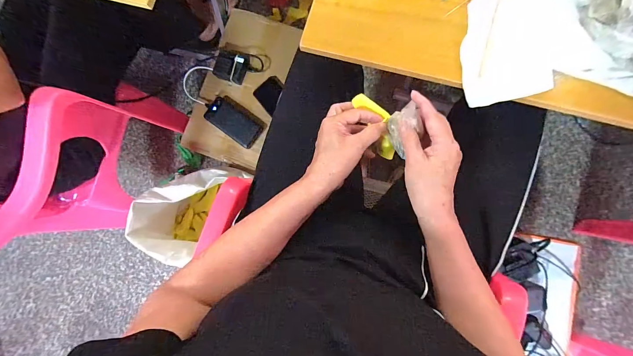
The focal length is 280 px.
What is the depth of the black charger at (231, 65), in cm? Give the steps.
Endpoints: (216, 58), (248, 69)
Real size ~ 9.3 cm
Size in the image = sqrt((248 - 216)**2 + (69 - 58)**2) = 34 px
Distance from the camera = focal length * real size / size in the image = 280 * 9.3 / 34 = 76.6 cm
